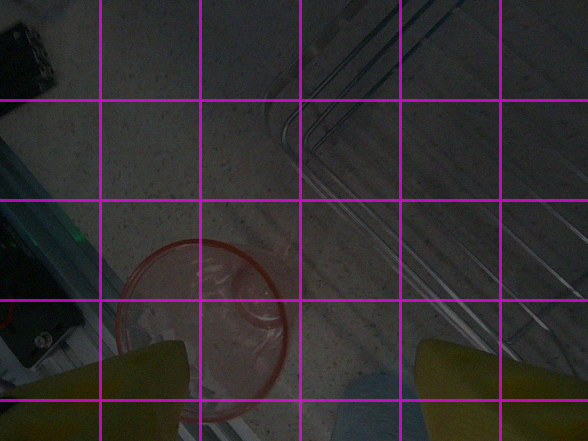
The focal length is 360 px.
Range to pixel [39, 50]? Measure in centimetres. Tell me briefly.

Looks like 33.5 centimeters.

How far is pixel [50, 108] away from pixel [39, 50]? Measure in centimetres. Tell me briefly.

Approximately 5.3 centimeters.

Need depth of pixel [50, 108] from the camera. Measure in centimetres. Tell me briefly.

Estimated at 34.2 centimeters.

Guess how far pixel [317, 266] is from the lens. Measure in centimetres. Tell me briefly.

I'd estimate 29.3 centimeters.

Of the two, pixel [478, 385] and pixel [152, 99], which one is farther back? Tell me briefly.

Pixel [152, 99] is the more distant one.

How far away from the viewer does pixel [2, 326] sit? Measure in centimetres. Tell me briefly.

Roughly 32.6 centimeters.

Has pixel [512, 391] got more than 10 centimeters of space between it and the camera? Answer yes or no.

no

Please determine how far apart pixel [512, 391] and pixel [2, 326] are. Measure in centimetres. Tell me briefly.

Somewhere around 40.7 centimeters.

